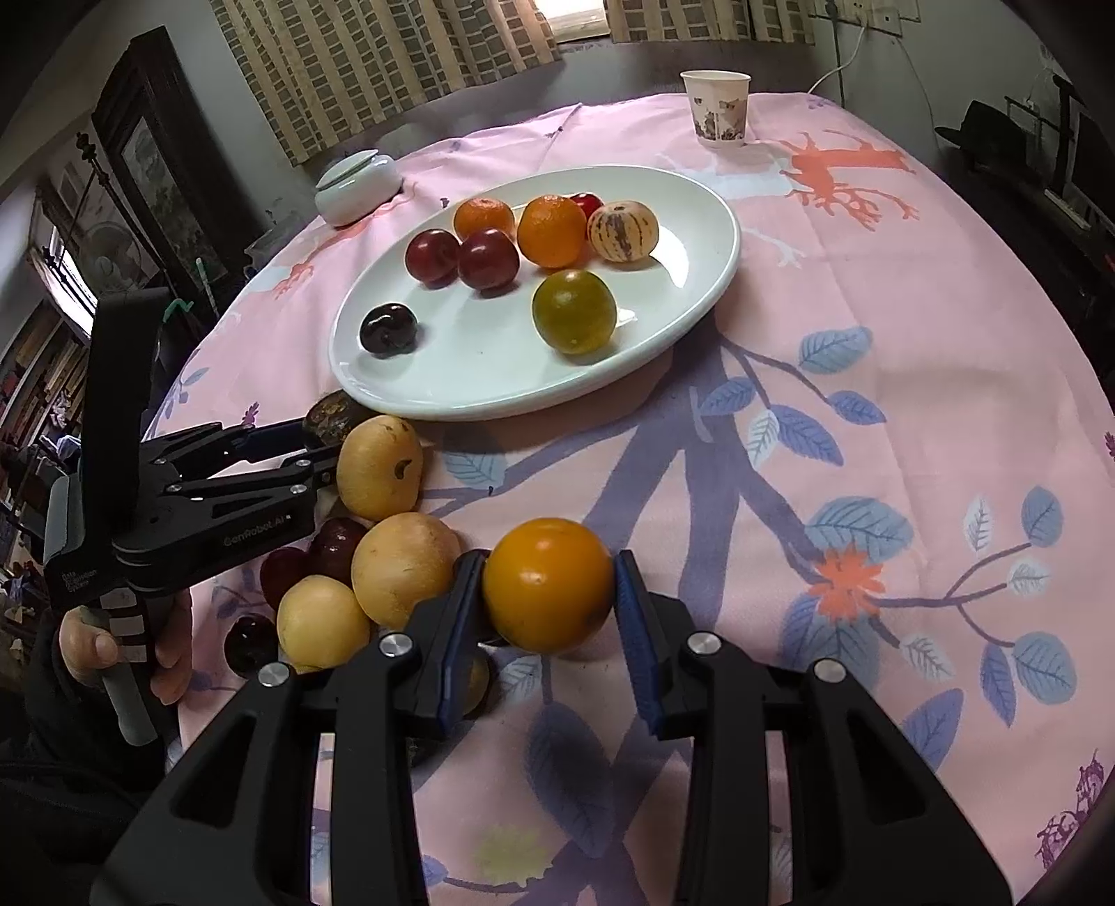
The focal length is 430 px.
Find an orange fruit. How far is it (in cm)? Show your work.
Pixel: (548, 583)
Endpoints: (486, 604), (612, 566)
Apparent size = √((612 − 486)² + (604 − 566)²) = 132 px
True size ≈ 3.4 cm
Depth = focal length × true size / apparent size = 430 × 3.4 / 132 = 11.1 cm
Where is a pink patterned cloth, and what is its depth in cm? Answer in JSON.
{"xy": [869, 467], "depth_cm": 13.0}
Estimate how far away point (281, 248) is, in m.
0.931
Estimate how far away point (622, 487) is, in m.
0.161
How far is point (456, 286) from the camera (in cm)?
27.3
